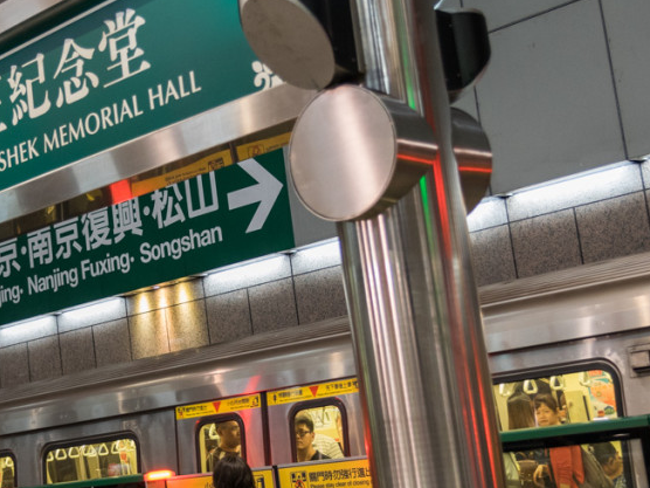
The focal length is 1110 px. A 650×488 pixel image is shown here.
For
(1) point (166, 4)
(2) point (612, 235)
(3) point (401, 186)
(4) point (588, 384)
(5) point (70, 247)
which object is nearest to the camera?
(3) point (401, 186)

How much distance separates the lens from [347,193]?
1.62 m

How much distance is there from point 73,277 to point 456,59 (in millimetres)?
9762

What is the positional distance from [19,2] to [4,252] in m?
9.59

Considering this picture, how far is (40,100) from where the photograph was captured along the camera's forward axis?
271 centimetres

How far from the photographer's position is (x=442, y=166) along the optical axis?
5.56 ft

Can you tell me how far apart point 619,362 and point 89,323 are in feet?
27.1

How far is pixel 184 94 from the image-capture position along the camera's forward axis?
2334 mm

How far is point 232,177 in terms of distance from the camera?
32.6 ft

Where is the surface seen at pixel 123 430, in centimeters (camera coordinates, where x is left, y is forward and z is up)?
(155, 846, -142)

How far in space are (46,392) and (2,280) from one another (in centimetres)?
276

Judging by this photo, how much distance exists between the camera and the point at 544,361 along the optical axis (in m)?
6.29

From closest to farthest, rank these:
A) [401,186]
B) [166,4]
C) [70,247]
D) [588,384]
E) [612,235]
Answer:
[401,186] < [166,4] < [588,384] < [612,235] < [70,247]

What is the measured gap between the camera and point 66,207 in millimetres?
2625

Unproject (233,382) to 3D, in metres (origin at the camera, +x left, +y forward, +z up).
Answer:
(0.65, 7.80, -0.97)

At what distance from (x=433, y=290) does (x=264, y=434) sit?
609cm

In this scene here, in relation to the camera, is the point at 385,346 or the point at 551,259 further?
the point at 551,259

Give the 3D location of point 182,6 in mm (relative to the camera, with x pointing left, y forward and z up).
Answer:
(304, 2372, 507)

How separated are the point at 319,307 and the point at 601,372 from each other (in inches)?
194

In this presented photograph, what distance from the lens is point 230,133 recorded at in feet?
7.14

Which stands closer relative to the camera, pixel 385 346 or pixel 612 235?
pixel 385 346

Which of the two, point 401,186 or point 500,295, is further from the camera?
point 500,295

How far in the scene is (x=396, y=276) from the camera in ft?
5.41
